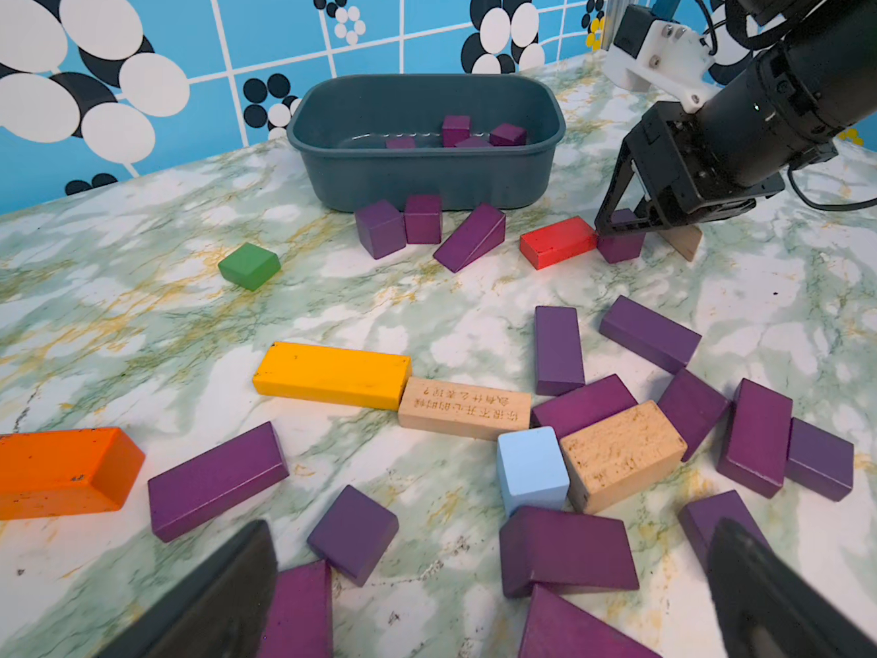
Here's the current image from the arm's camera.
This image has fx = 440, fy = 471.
- Would you need to add to the long purple bar at (239,468)'s x-coordinate to reach the centre's x?
= yes
- A crop window is centered on the light-blue cube at (534,478). To re-center it on the long purple bar at (239,468), which way should it slide, right or left?
= left
- Which side of the yellow bar at (323,374) do I put my fingers on to slide it closer to the gripper, left or right, in the camera view?
= left
- To check whether a tray fits between them, you run a ruler from the yellow bar at (323,374) toward the light-blue cube at (534,478). Which way in the picture does it point, left or right?
= right
- Pushed sideways the long way to the frame's border, which border does the orange block at (54,473) hit, right or left?
= right
